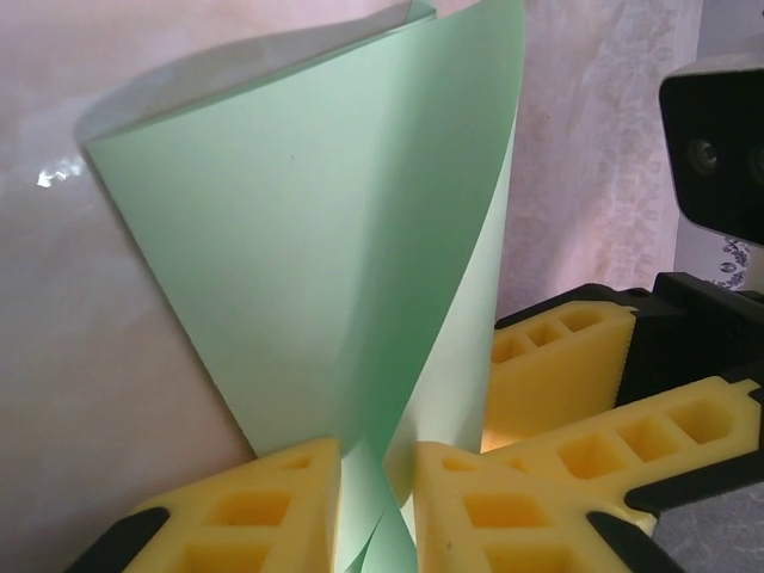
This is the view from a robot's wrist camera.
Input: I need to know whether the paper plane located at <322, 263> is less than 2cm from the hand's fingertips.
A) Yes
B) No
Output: B)
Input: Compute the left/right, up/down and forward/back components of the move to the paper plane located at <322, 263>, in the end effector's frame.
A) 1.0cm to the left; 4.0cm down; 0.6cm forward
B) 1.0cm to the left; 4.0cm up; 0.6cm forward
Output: B)
